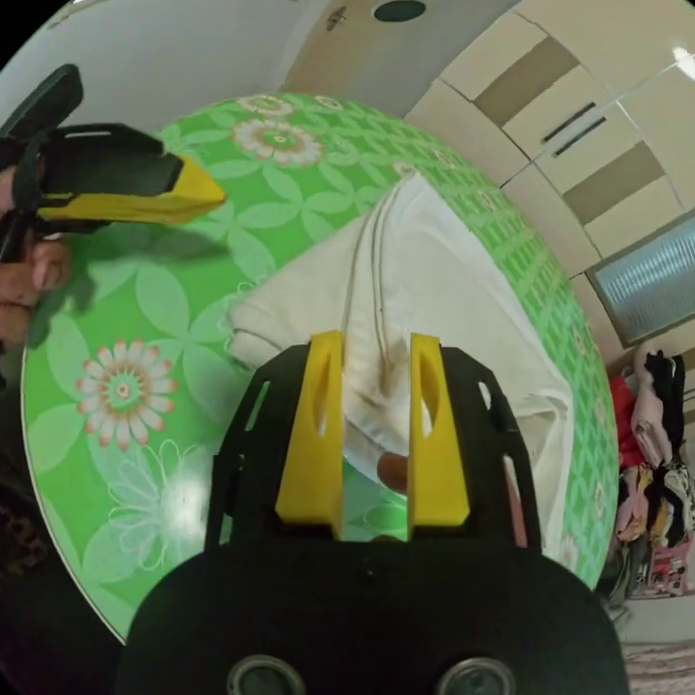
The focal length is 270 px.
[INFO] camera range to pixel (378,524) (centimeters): 17.0
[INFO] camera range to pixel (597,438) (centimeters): 42.2
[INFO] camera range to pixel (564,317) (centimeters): 54.7
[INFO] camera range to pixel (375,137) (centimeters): 42.9
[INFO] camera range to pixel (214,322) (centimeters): 17.8
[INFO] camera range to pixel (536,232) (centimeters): 72.7
